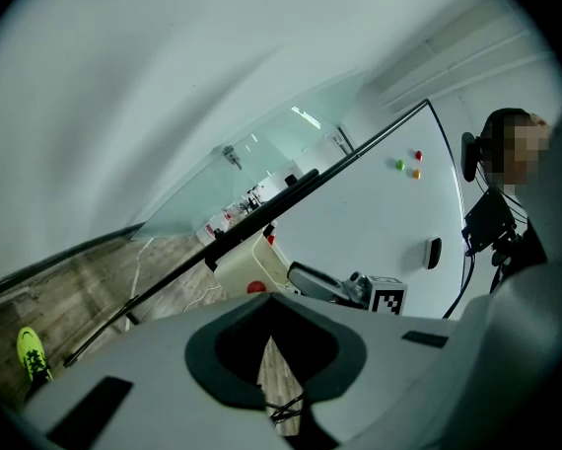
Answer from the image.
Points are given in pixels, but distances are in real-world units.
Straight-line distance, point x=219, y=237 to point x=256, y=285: 144 millimetres.
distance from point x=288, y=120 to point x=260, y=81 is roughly 558 millimetres
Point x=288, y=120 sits 979 millimetres from the camera.
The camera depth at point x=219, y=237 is 305 millimetres.
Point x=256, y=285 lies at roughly 222 millimetres from the camera.
